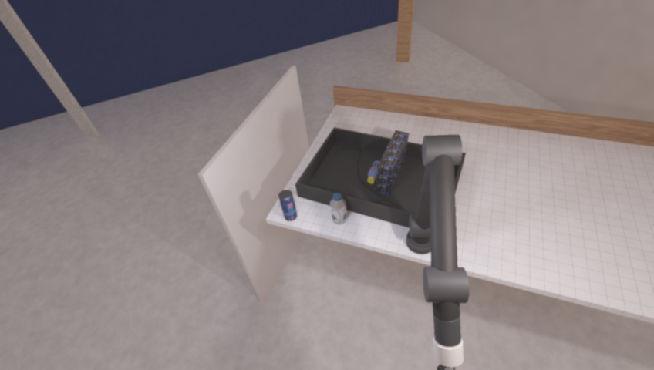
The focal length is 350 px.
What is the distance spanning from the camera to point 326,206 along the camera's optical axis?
4.668ft

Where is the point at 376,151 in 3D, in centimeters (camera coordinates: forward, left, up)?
(162.6, -23.0, 15.5)

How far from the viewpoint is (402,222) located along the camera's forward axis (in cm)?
130.7

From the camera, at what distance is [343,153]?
164.0cm

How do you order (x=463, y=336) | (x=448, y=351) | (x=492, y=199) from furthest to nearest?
(x=463, y=336) → (x=492, y=199) → (x=448, y=351)

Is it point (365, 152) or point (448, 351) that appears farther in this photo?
point (365, 152)

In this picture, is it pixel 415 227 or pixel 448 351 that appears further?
pixel 415 227

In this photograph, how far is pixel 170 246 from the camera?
8.142ft

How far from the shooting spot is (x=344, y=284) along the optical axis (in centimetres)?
215.2

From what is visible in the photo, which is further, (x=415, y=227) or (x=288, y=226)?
(x=288, y=226)

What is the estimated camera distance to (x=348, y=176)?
5.022 ft

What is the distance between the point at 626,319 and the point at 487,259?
52.06 inches

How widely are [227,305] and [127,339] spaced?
0.59m

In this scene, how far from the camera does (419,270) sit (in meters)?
2.17

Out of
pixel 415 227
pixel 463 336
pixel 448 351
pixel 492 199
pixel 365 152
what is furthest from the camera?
pixel 463 336

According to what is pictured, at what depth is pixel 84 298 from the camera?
225.2 cm

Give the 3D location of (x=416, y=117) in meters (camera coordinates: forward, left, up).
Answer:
(1.784, -0.456, 0.343)

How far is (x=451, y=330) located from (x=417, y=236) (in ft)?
1.44

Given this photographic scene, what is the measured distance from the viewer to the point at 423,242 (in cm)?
120.9

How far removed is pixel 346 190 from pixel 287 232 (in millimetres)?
855

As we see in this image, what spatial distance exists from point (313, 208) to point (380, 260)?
0.99 meters

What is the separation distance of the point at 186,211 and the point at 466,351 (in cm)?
211.7

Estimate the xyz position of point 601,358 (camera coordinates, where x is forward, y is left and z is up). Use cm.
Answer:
(174.5, -136.6, -86.4)
